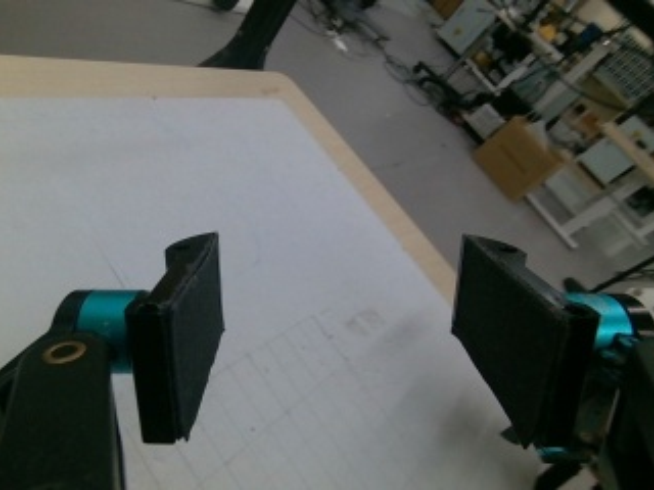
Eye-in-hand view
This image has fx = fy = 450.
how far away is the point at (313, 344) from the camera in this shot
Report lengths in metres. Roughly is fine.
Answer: about 0.36 metres
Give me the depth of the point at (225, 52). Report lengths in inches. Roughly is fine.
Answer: about 52 inches
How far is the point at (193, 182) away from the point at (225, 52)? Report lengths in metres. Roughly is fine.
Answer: about 1.10 metres
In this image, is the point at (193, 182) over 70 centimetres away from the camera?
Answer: no
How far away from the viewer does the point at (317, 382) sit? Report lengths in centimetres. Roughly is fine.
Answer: about 34 centimetres
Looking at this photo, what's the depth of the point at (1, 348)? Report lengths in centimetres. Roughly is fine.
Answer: about 22 centimetres
